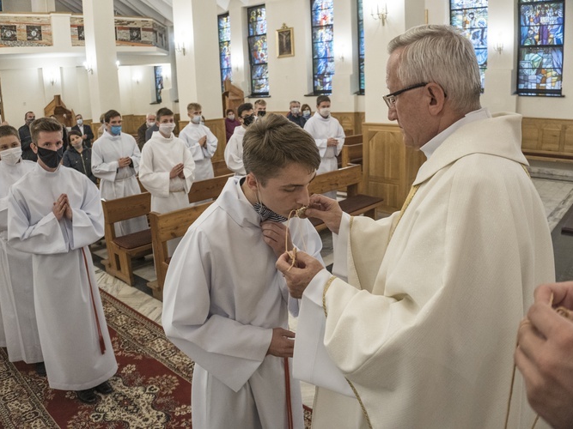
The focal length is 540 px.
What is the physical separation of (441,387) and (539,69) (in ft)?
41.7

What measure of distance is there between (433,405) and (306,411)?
219cm

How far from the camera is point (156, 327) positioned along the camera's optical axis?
16.4 feet

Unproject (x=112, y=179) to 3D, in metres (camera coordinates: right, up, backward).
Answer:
(-2.38, 0.47, -7.34)

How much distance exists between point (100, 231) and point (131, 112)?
22.0 meters

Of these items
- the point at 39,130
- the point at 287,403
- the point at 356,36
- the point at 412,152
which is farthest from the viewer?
the point at 356,36

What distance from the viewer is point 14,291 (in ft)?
14.2

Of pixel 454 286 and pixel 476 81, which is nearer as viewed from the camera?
pixel 454 286

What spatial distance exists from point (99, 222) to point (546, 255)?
305 centimetres

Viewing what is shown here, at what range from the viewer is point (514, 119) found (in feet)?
6.13

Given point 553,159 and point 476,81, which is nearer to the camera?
point 476,81

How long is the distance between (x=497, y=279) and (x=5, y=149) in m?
4.10

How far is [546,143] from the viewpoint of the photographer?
12.4 m

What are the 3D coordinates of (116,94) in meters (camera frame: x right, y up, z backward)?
(-4.77, 3.36, -15.08)

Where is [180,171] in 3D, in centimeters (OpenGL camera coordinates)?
(-132, 54, -675)

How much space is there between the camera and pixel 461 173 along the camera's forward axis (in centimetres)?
164

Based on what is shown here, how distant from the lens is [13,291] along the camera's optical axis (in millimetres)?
4322

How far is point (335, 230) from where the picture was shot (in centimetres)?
242

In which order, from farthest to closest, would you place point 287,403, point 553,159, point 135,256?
point 553,159, point 135,256, point 287,403

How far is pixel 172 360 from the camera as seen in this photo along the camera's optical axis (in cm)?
434

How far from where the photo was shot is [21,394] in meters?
3.99

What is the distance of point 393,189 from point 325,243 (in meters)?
1.87

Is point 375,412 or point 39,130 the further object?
point 39,130
